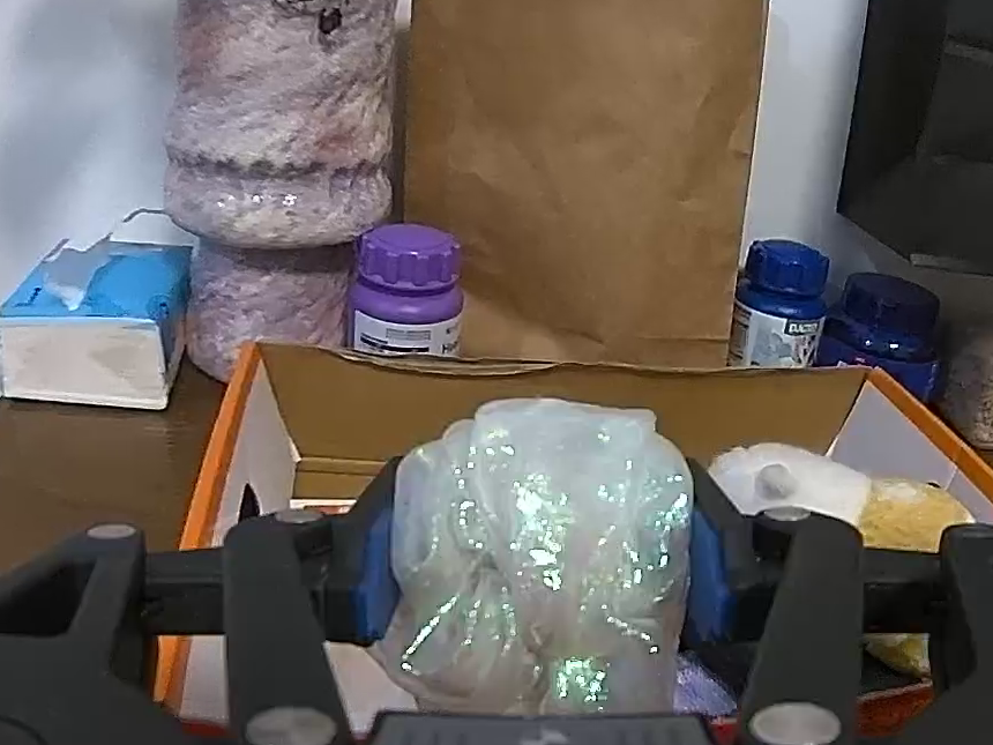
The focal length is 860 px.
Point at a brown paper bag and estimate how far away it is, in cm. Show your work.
Position in the image: (581, 107)
Opposite edges: (409, 76), (757, 97)
Size in pixels = sqrt((757 - 409)^2 + (97 - 76)^2) = 349 px
Physical size: about 20.1 cm
Distance from the camera = focal length * physical size / size in pixels = 860 * 20.1 / 349 = 49.5 cm
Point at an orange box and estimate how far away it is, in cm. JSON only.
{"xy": [311, 421], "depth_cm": 39.7}
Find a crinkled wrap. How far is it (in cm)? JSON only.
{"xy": [536, 524], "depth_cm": 12.0}
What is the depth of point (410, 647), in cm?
11.8
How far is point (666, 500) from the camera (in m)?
0.123
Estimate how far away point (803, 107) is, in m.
0.543
